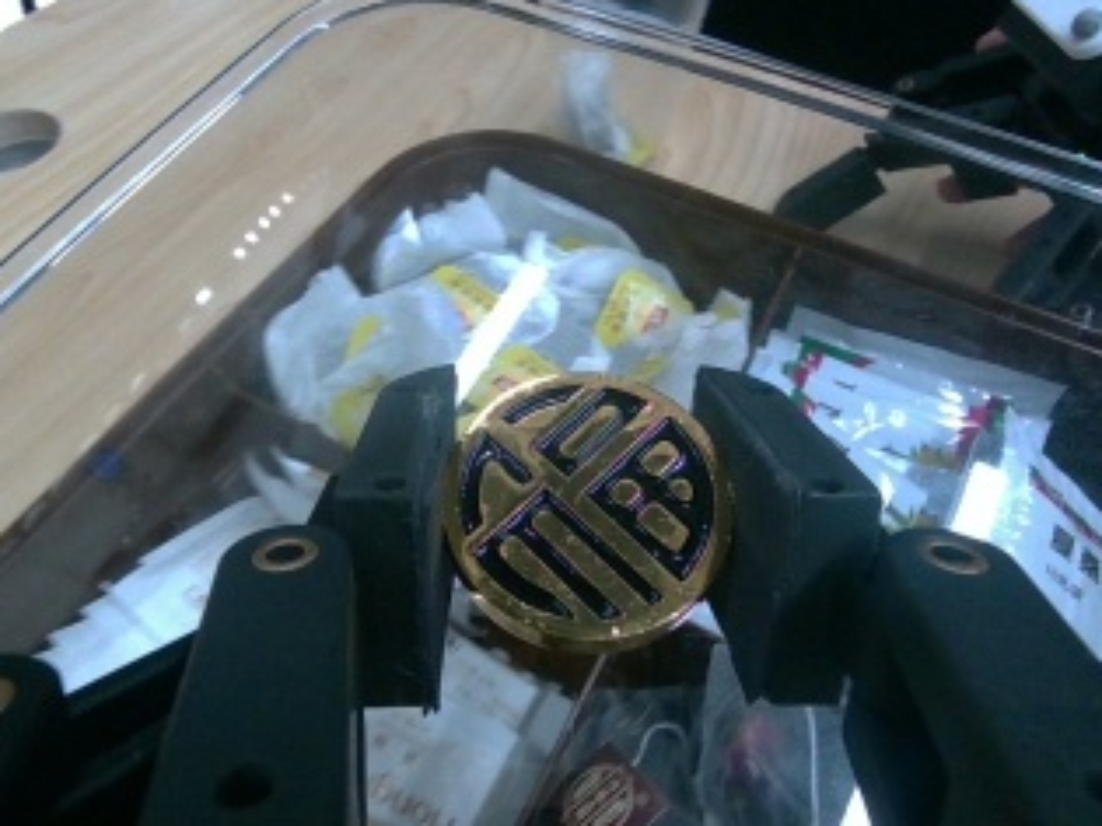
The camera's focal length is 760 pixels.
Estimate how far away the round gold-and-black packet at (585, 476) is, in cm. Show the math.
Actual span ~ 3.5 cm
Edges: (585, 376), (585, 649)
Apparent span = 649 - 376 = 273 px
Depth = focal length * actual span / apparent span = 760 * 3.5 / 273 = 9.7 cm
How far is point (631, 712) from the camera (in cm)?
16.8
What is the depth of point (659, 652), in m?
0.17
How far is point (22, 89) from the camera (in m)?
0.38
